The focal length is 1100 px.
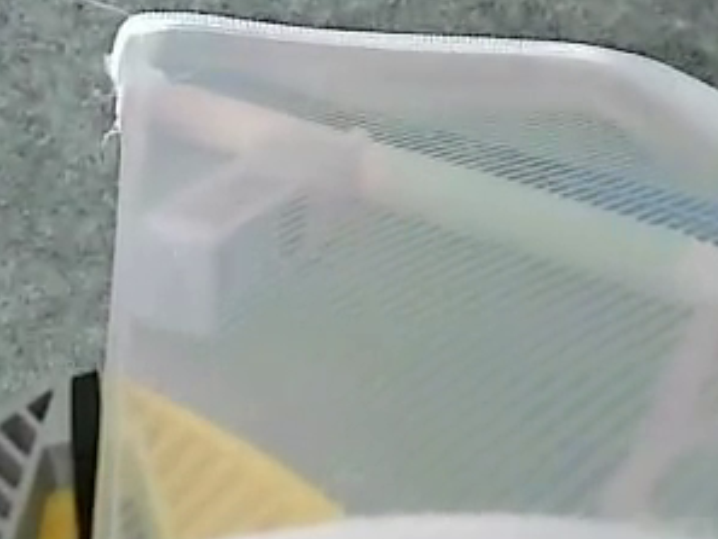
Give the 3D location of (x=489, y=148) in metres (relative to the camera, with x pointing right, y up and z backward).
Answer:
(0.023, 0.022, -0.205)

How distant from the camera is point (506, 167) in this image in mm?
206

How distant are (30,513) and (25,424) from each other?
0.039ft

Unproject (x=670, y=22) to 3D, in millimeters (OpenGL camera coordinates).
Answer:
(75, 60, -282)

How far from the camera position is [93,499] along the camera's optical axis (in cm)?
9.0

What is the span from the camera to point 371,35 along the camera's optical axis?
23.9cm

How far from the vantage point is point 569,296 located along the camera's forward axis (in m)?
0.207

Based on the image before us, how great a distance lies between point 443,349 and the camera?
19.7 cm

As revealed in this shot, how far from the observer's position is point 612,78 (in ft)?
0.760

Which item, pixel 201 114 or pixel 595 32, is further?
pixel 595 32

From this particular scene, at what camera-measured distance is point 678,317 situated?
21.2 cm

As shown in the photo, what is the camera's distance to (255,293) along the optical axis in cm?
18.8

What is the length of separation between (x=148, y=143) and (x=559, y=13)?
11.5 cm

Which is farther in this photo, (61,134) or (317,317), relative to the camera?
(61,134)

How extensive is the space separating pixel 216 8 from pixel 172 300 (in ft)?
0.315
